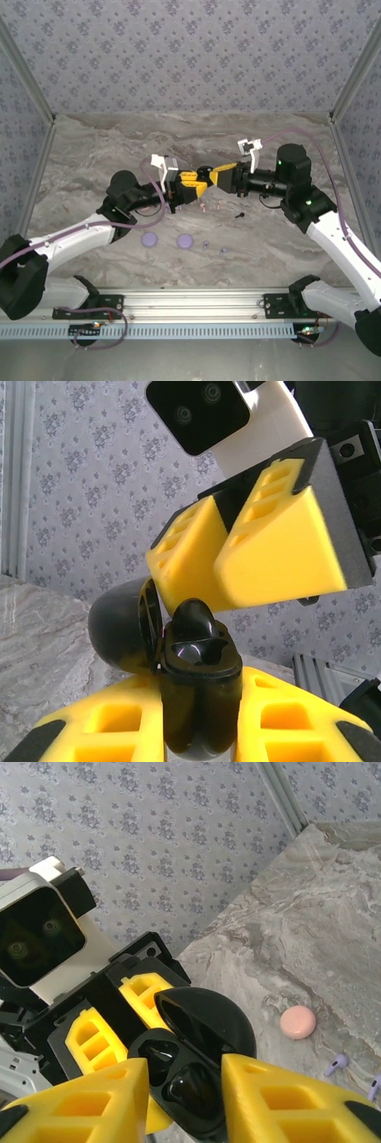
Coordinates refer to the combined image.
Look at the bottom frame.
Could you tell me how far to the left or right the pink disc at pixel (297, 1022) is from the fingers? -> 15.9 cm to the right
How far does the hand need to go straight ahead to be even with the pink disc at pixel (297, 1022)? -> Approx. 27.3 cm
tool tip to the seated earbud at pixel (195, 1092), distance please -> Approx. 0.8 cm
